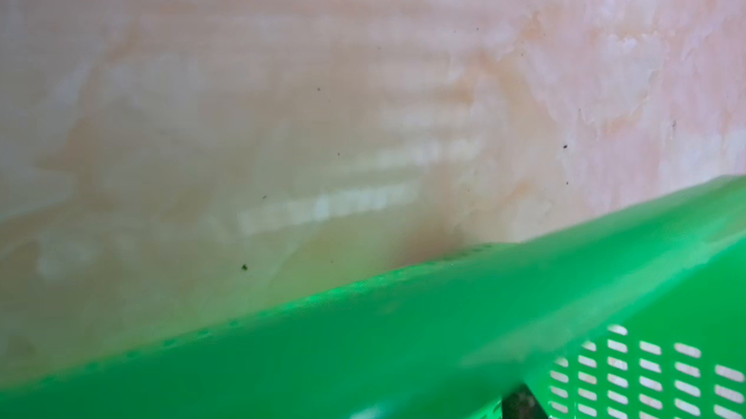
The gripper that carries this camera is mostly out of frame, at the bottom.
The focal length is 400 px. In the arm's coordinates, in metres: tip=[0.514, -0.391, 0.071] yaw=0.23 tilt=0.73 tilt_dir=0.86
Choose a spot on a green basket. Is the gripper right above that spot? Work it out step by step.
Green basket: at (293, 385)
Going straight down, the gripper lands at: (315, 324)
Error right in the picture ≈ -0.036 m
Error up in the picture ≈ 0.027 m (measured in the arm's xy plane; from this camera angle, the point appears below the landing spot)
Picture right, in the arm's axes = (cos(yaw), sin(yaw)) = (cos(0.23), sin(0.23)) = (0.974, 0.228)
Picture up, in the arm's axes = (-sin(yaw), cos(yaw)) = (-0.228, 0.974)
Move = error right × picture right + error up × picture up = -0.036 × (0.974, 0.228) + 0.027 × (-0.228, 0.974) = (-0.041, 0.018) m
Target = tip + move = (0.514, -0.391) + (-0.041, 0.018) = (0.473, -0.373) m
Length of the move = √((-0.041)² + 0.018²) = 0.045 m
Lined up (within 0.02 m)? 0.045 ≥ 0.02, so no
